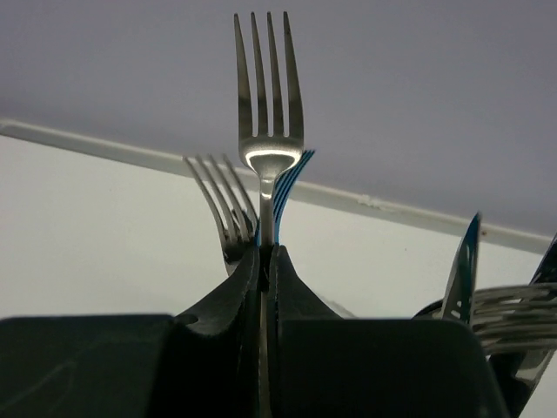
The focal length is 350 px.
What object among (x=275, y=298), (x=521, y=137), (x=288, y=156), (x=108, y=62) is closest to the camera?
(x=275, y=298)

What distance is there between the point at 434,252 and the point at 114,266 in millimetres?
335

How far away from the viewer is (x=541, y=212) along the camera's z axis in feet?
1.290

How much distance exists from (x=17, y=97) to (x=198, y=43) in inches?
12.12

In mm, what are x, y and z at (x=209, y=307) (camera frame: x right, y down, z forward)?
(-17, 23, 83)

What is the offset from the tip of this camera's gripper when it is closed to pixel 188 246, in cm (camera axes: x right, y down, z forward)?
(-9.1, 1.7, 21.2)

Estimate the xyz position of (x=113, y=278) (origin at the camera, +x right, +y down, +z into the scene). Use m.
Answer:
(-0.161, 0.065, 0.330)

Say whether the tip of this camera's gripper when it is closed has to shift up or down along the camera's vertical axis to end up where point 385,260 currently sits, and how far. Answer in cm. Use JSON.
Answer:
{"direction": "down", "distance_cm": 3.3}

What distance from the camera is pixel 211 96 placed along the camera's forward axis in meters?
0.394

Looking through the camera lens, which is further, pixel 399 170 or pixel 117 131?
pixel 117 131

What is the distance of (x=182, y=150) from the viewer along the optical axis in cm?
46.9

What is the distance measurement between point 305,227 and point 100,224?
22.5cm

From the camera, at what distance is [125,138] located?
0.479 metres

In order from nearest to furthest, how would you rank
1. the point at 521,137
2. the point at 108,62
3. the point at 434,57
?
the point at 434,57, the point at 521,137, the point at 108,62

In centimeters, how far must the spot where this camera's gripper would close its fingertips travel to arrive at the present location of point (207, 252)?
22.1

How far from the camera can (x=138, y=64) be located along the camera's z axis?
0.388 meters

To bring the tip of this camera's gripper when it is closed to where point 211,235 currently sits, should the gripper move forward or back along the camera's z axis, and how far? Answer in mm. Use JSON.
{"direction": "forward", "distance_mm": 224}

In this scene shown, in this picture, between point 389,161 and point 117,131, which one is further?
point 117,131

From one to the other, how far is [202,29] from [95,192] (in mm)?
223

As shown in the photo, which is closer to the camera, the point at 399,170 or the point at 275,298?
the point at 275,298

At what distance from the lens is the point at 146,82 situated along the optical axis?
403mm

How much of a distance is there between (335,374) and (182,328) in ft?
0.056

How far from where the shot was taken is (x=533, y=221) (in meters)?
0.405

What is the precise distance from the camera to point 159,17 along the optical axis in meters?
0.341

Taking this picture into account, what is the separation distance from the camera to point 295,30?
318 mm

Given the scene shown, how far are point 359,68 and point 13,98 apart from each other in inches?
18.74

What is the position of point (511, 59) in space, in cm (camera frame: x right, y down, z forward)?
(19.7, -13.0, 29.0)
